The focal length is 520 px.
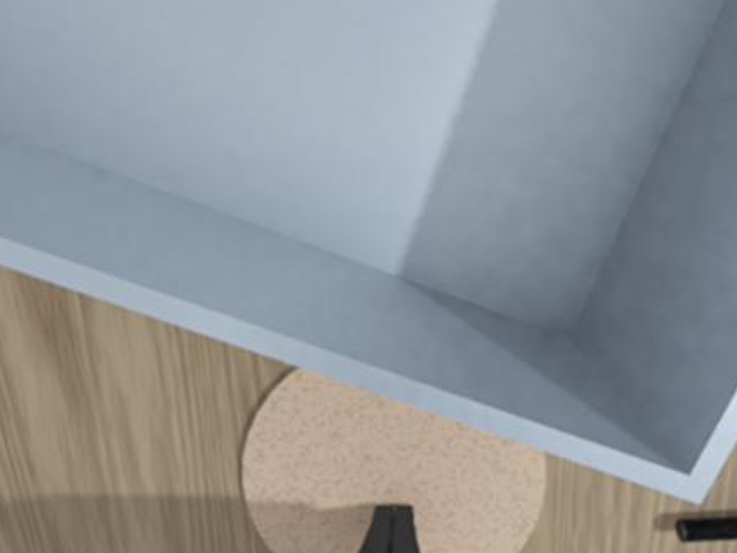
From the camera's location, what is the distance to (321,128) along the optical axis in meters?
0.16

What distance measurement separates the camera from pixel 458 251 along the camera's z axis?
15.8 centimetres

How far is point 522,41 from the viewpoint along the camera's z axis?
0.475ft

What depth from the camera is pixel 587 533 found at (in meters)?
0.17

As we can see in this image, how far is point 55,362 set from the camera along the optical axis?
0.602 ft

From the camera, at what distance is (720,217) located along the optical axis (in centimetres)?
10.1

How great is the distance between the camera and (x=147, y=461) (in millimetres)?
187
